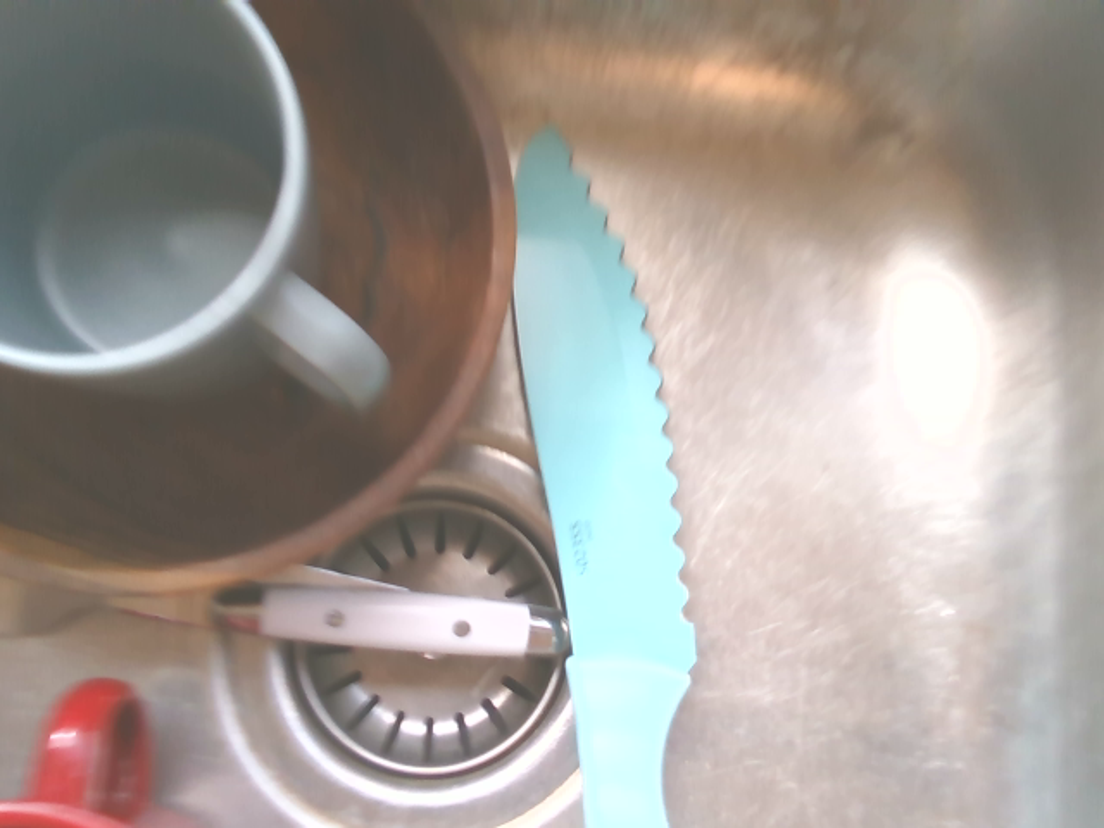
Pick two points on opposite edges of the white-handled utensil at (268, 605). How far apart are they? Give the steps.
Physical size ≈ 14.0 cm
Endpoints: (35, 594), (564, 619)
Size in the image = sqrt((564 - 35)^2 + (619 - 594)^2) = 530 px
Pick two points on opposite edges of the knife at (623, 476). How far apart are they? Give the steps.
Physical size ≈ 3.6 cm
Endpoints: (545, 487), (667, 470)
Size in the image = sqrt((667 - 545)^2 + (487 - 470)^2) = 123 px
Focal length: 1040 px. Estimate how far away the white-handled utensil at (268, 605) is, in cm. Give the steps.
Distance = focal length * physical size / size in the image = 1040 * 14.0 / 530 = 27.5 cm
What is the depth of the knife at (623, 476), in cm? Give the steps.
Distance = focal length * physical size / size in the image = 1040 * 3.6 / 123 = 30.4 cm
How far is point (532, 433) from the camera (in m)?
0.302
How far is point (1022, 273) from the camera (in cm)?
31.0
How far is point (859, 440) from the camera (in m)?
0.306
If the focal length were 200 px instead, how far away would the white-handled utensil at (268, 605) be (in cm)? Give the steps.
Distance = focal length * physical size / size in the image = 200 * 14.0 / 530 = 5.3 cm
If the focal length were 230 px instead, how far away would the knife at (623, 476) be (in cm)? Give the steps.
Distance = focal length * physical size / size in the image = 230 * 3.6 / 123 = 6.7 cm
